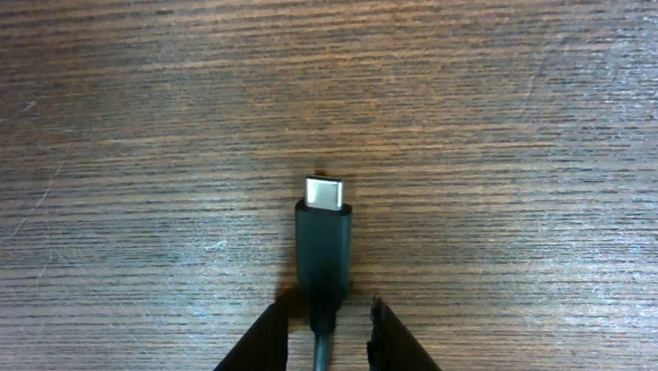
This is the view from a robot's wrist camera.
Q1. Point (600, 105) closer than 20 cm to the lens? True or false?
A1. true

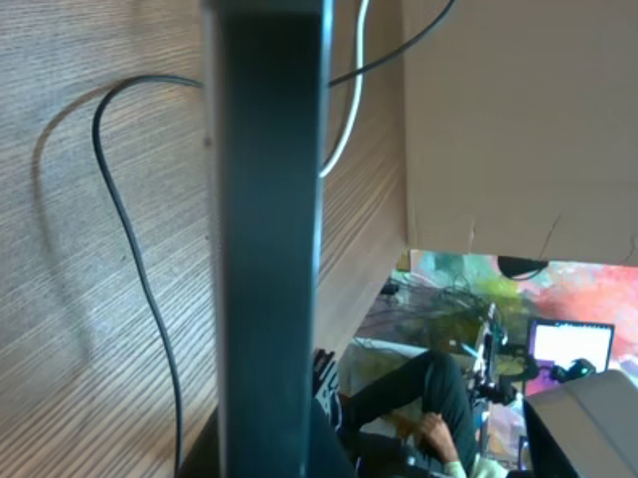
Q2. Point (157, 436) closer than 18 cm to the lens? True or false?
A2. false

